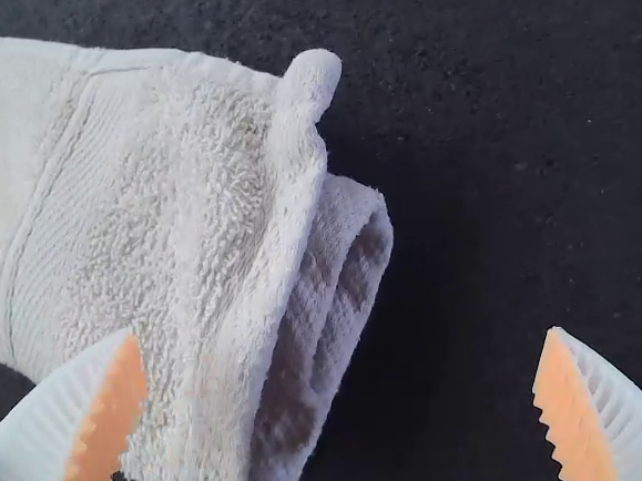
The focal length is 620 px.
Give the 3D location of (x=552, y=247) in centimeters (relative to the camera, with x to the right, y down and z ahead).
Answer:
(5.3, 0.2, 13.3)

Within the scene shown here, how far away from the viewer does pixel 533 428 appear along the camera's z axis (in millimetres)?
131

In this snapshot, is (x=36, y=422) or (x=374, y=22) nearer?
(x=36, y=422)

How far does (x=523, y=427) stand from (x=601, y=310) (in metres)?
0.03

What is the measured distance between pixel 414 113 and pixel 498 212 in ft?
0.10

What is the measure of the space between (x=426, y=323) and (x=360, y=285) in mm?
18

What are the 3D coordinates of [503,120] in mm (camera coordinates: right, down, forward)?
(44, -29, 138)

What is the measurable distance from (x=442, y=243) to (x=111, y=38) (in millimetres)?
128

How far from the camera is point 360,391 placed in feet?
0.47

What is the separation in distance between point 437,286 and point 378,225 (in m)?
0.02

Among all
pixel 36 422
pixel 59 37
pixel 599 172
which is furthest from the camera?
pixel 59 37

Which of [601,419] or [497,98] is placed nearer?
[601,419]

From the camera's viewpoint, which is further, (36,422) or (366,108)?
(366,108)

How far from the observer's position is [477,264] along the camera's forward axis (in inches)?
5.44

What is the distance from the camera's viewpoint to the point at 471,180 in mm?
140

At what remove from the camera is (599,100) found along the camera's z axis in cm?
13.0

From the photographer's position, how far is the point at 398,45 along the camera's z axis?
0.15 m

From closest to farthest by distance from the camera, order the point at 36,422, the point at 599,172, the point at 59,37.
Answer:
the point at 36,422
the point at 599,172
the point at 59,37

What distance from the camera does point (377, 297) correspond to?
0.15 metres

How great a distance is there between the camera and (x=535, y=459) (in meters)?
0.13

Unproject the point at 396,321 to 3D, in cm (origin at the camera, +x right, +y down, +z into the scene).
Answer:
(1.8, 1.9, 14.4)

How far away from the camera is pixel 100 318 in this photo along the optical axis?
0.15 metres
